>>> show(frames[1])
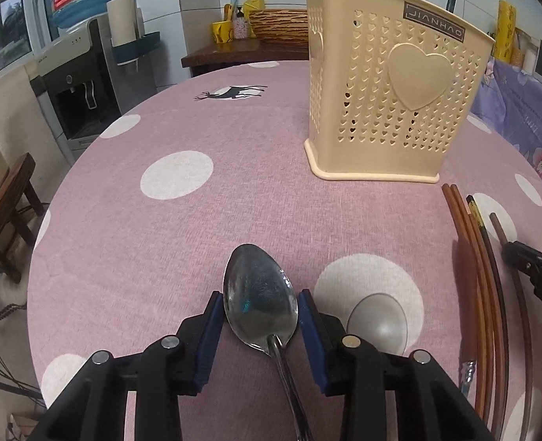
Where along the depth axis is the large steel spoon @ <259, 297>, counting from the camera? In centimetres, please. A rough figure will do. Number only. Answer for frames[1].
11
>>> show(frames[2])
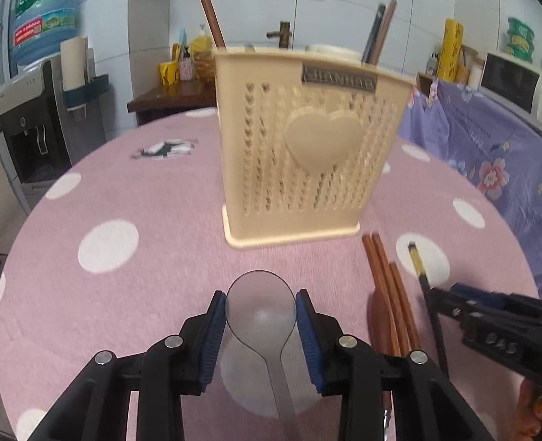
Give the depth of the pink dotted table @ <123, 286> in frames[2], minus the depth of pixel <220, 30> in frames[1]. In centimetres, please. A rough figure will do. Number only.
-60
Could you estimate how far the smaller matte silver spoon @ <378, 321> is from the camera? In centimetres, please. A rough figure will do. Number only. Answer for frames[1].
10
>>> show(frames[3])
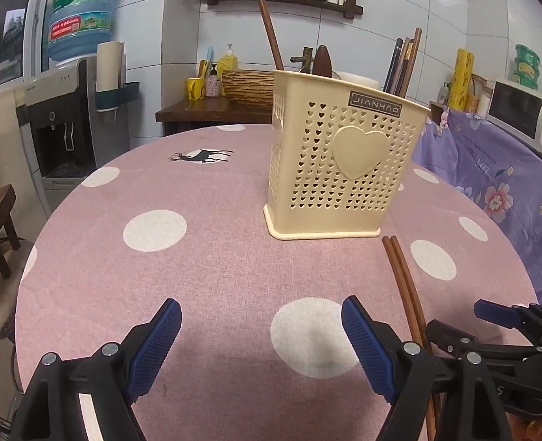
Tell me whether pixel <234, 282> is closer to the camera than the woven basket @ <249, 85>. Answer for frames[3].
yes
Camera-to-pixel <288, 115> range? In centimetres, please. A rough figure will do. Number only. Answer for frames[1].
27
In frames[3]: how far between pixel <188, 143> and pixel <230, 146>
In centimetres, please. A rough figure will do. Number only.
9
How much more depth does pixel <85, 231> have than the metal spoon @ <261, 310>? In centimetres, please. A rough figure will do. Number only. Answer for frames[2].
10
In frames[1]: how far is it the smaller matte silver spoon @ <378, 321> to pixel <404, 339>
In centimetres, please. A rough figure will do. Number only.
2
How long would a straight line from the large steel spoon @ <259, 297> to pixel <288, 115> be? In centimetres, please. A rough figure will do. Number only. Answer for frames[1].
23
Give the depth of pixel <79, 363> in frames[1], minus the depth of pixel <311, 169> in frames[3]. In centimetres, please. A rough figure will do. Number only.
-11
